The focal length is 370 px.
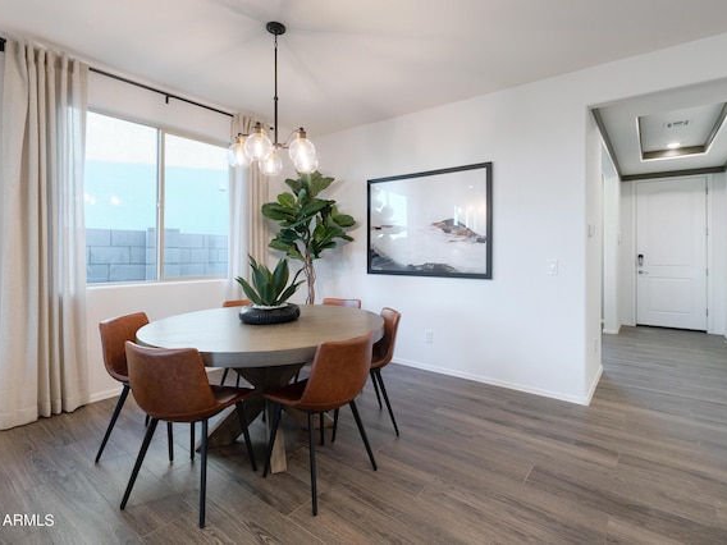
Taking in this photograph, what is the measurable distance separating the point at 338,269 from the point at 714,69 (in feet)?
11.8

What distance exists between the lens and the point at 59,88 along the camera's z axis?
2.76 m

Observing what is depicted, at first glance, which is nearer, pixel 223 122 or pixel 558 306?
pixel 558 306

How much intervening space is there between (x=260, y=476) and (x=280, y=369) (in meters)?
0.55

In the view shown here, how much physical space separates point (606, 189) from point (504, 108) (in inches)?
132

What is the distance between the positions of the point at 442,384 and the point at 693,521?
6.22 feet

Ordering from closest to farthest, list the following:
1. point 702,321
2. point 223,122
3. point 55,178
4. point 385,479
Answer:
point 385,479
point 55,178
point 223,122
point 702,321

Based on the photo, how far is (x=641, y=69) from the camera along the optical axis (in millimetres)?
2597

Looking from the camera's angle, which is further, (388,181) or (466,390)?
(388,181)

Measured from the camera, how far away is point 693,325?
5545mm

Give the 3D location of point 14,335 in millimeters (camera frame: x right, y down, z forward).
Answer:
(-2337, 425, 2531)

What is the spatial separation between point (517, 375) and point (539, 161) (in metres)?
1.83

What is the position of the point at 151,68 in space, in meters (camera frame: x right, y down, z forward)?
(-1.70, -1.64, 3.00)

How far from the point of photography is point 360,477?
192 centimetres

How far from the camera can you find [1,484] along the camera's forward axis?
1.90 m

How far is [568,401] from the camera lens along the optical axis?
2.90m

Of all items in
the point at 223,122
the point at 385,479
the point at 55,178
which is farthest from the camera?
the point at 223,122

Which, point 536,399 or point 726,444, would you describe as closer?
point 726,444

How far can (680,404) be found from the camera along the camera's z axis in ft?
9.18

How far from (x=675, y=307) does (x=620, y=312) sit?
0.77 meters

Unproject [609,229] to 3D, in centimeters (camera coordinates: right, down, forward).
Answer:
(373, -65, 547)

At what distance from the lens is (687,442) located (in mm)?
2237

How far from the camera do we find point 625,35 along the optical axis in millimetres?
2377
